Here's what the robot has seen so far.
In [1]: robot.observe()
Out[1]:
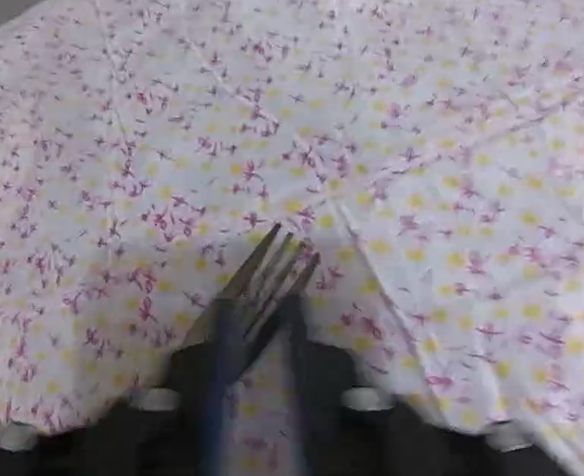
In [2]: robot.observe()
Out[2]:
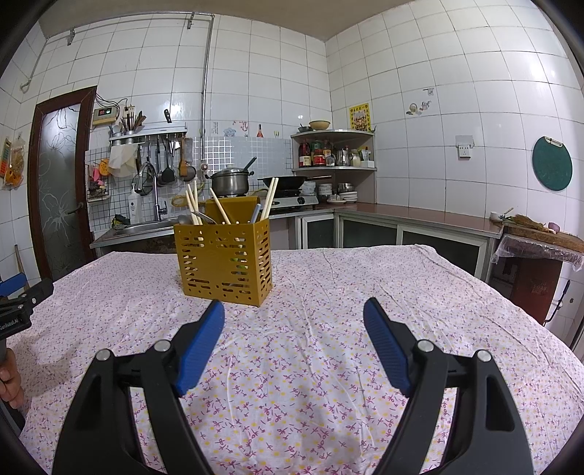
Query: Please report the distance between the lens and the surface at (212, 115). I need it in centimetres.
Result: Roughly 151.3 centimetres.
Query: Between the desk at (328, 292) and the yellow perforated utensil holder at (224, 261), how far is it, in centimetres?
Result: My estimate is 18.1 centimetres.
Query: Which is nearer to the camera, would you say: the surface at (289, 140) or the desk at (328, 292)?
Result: Closer: the desk at (328, 292)
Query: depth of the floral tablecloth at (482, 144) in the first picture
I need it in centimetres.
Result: Its depth is about 15.2 centimetres.
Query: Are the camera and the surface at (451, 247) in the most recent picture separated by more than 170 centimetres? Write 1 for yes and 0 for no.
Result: 0
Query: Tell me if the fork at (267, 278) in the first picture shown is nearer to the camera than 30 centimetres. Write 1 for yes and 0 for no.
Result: 1
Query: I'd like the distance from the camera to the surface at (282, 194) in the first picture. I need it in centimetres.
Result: Somewhere near 16.1 centimetres.
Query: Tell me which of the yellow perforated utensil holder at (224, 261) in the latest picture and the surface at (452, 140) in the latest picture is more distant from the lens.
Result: I'd go with the surface at (452, 140) in the latest picture.
